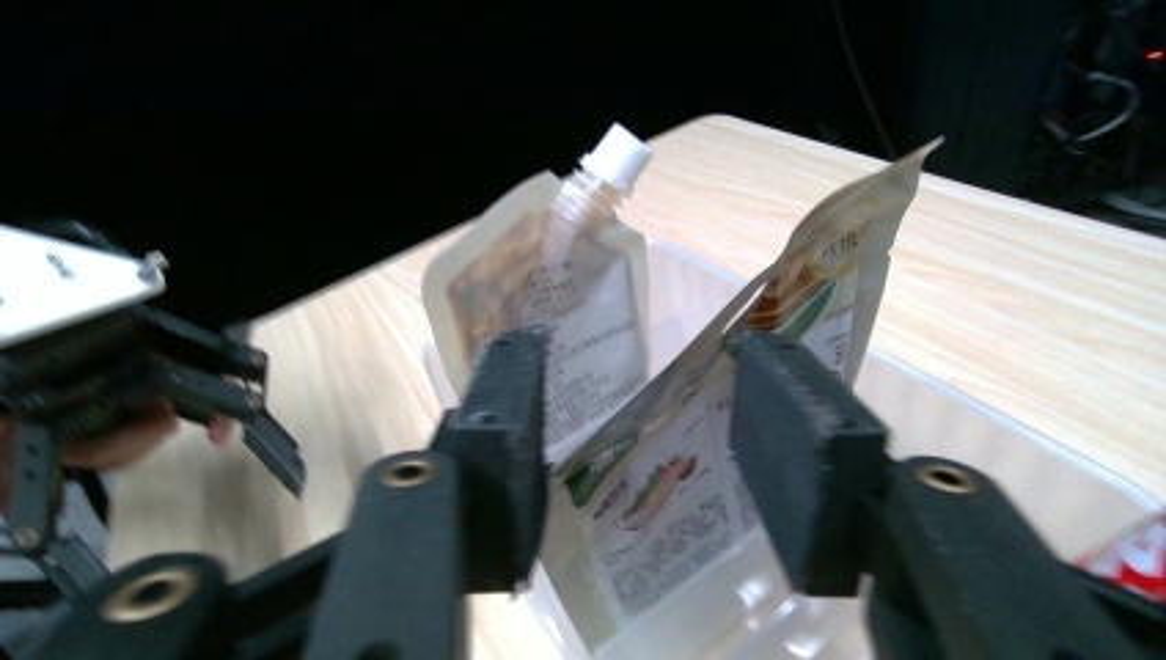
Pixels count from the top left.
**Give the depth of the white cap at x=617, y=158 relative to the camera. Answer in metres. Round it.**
0.21 metres.

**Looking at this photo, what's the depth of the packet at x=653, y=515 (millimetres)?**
174 millimetres.

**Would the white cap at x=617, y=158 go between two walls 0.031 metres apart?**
Yep.

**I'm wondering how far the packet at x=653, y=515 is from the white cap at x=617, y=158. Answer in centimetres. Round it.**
12 centimetres.

